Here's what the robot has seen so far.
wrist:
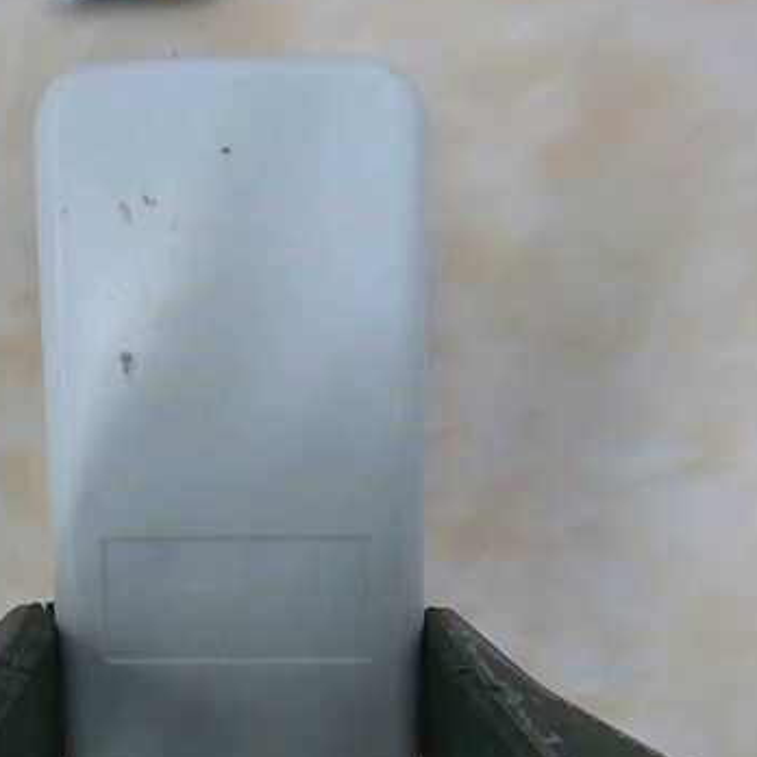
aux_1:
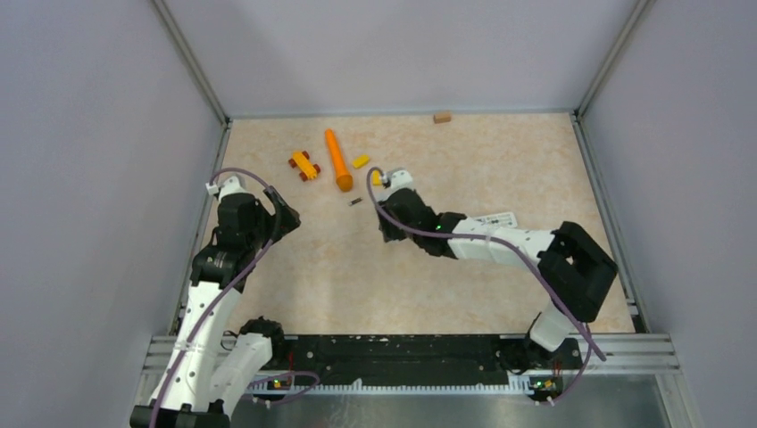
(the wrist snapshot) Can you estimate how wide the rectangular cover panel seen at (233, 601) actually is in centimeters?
1.7 centimetres.
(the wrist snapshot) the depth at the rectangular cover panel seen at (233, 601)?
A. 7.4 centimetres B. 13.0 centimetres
B.
